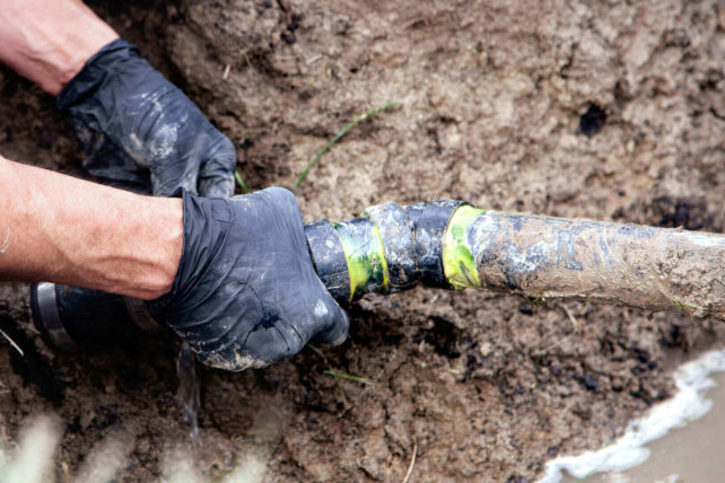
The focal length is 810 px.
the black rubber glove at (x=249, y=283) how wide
10.9 cm wide.

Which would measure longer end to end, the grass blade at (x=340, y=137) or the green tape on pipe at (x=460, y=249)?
Probably the grass blade.

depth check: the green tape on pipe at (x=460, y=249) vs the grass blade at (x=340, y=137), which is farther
The grass blade is the farther one.

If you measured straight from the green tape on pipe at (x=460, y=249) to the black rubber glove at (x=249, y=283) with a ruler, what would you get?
The distance is about 14.0 cm.

